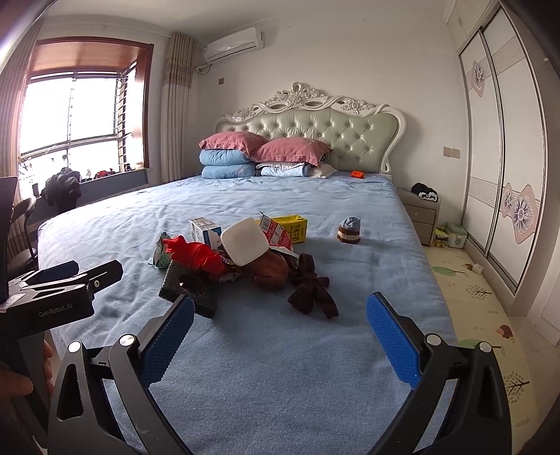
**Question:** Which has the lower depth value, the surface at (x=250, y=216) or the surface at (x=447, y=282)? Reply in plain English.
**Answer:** Looking at the surface at (x=250, y=216) and the surface at (x=447, y=282), the camera sits closer to the surface at (x=250, y=216).

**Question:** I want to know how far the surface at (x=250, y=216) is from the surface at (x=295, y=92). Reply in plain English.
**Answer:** The surface at (x=250, y=216) and the surface at (x=295, y=92) sit about 192 centimeters from each other.

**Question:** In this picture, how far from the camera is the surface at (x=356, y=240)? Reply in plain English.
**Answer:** The camera is separated from the surface at (x=356, y=240) by 45 centimeters.

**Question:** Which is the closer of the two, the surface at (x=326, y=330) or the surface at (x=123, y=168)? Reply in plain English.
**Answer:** For the surface at (x=326, y=330) versus the surface at (x=123, y=168), closer to the camera is the surface at (x=326, y=330).

